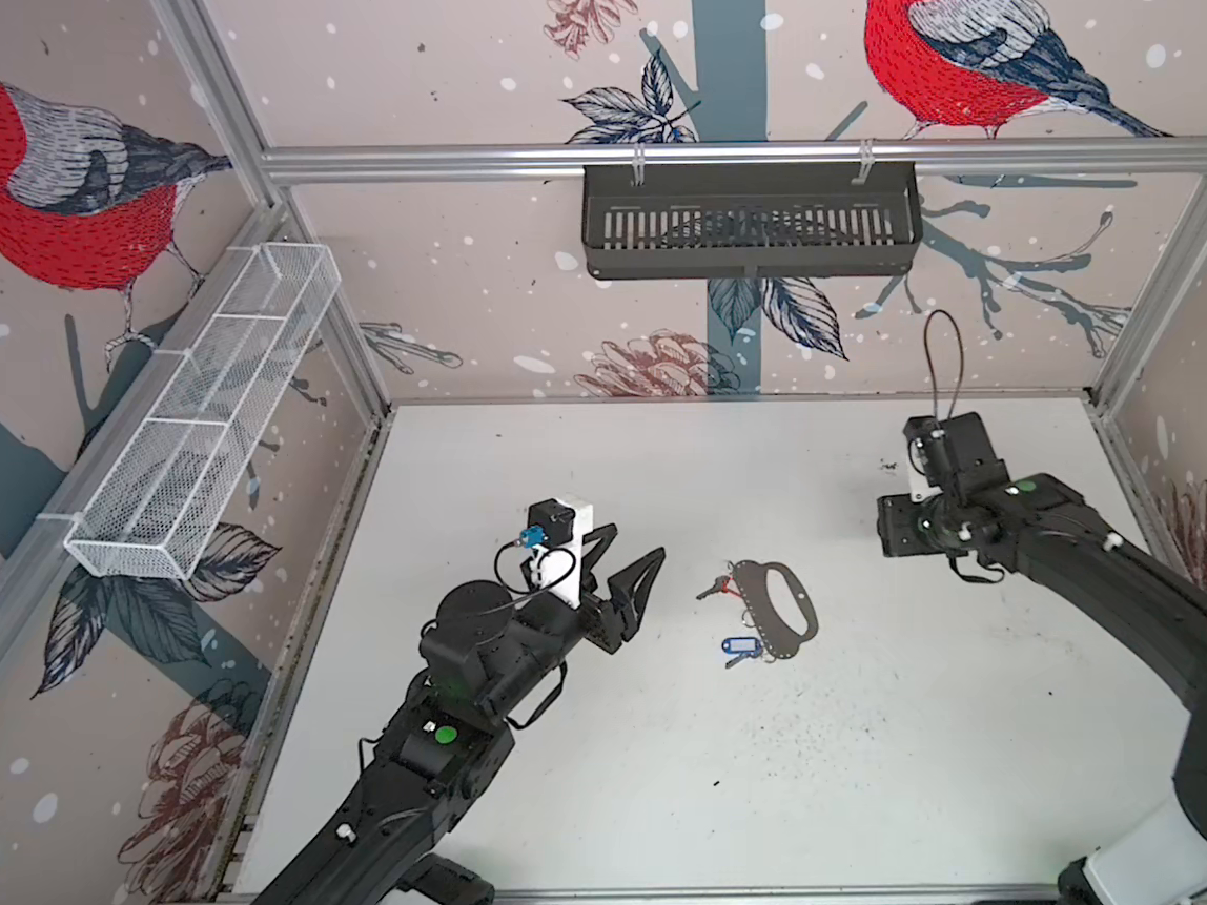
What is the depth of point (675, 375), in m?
1.273
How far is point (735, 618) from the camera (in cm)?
99.5
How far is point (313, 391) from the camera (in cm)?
113.4
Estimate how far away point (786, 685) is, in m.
0.932
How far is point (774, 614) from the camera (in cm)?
99.3
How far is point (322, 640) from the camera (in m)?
0.984
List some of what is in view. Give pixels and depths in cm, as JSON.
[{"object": "black hanging wire basket", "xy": [698, 221], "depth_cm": 110.7}]
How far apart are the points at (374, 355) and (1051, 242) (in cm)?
104.6
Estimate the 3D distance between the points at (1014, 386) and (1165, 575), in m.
0.797
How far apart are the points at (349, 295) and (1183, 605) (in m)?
1.124
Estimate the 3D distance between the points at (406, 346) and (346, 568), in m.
0.372
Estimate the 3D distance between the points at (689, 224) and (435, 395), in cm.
52.7
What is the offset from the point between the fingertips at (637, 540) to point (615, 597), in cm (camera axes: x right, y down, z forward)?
-1.3, 4.2, -7.2
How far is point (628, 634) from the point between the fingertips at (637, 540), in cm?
9.6
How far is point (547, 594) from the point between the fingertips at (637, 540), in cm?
11.1
